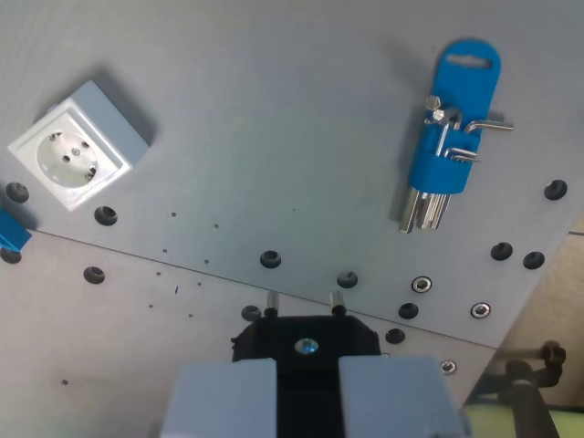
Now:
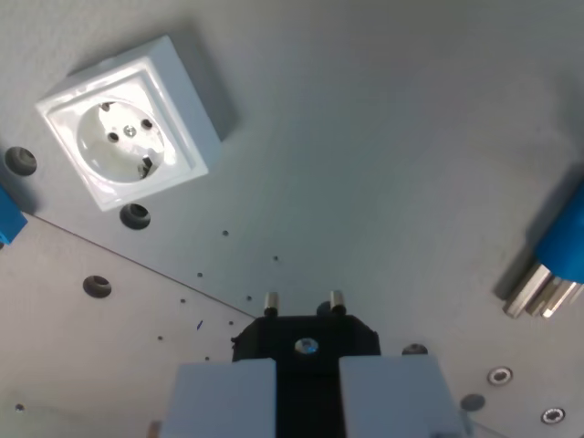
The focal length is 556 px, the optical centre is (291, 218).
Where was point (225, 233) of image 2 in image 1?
[173, 214]
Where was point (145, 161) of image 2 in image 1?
[91, 170]
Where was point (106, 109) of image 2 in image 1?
[52, 139]
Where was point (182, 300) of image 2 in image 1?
[158, 273]
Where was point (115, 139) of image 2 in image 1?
[68, 159]
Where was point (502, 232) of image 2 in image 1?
[378, 168]
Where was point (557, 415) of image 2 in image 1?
[485, 310]
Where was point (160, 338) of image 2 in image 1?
[150, 306]
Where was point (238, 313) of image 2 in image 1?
[202, 275]
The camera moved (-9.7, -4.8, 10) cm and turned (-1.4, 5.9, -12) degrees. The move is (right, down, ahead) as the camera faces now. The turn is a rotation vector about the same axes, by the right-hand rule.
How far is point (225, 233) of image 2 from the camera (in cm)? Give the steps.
Same point in image 1: (173, 214)
Lens distortion: small
Corrected for the turn = (173, 214) rotated by (1.4, -5.9, 12) degrees = (117, 169)
Shift in x = 117 − 225 = -108 px
Pixels from centre = 117 − 291 = -174 px
Depth = (focal length × move right − pixels from centre × move ahead) ÷ shift = (556 × (-9.7) − (-174) × 10) ÷ (-108) = (-5393.2 − (-1740)) ÷ (-108) = -3653.2 ÷ (-108) = 33.8 cm
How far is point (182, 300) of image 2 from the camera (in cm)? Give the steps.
Same point in image 1: (158, 273)
Lens distortion: small
Corrected for the turn = (158, 273) rotated by (1.4, -5.9, 12) degrees = (89, 225)
Shift in x = 89 − 182 = -93 px
Pixels from centre = 89 − 291 = -202 px
Depth = (focal length × move right − pixels from centre × move ahead) ÷ shift = (556 × (-9.7) − (-202) × 10) ÷ (-93) = (-5393.2 − (-2020)) ÷ (-93) = -3373.2 ÷ (-93) = 36.3 cm
